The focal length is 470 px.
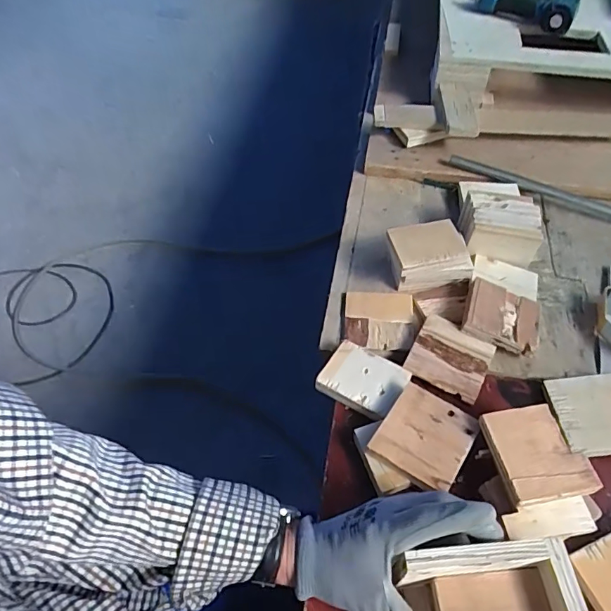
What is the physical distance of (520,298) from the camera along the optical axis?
23.16 inches

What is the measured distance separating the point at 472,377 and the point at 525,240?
0.214 metres

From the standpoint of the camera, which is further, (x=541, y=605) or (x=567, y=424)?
(x=567, y=424)

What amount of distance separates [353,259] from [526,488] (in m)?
0.368

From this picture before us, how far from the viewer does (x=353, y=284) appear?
636 millimetres

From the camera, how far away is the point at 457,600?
350 millimetres

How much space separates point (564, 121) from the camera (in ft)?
2.578

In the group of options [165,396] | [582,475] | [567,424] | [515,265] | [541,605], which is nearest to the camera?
[541,605]

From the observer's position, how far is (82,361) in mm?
1280

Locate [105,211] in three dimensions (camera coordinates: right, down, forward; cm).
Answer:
(-66.6, -31.3, 163.9)

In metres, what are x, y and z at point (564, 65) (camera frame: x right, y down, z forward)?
(0.453, -0.417, 0.813)

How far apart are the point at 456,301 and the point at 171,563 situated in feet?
1.425

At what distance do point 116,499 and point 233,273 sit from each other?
110.5 cm

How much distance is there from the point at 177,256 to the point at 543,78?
3.483ft

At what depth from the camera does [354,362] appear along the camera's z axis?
0.540m

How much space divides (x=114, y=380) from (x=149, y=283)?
0.314m

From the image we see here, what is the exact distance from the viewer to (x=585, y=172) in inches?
29.30

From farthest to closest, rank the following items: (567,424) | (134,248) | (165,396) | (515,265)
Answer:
(134,248) → (165,396) → (515,265) → (567,424)

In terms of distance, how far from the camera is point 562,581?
0.331 metres

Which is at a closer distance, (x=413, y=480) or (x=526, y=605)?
(x=526, y=605)

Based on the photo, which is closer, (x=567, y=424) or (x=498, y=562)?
(x=498, y=562)

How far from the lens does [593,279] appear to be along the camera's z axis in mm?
630

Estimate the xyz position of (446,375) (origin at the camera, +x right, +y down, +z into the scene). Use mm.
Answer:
(162, 81, 528)
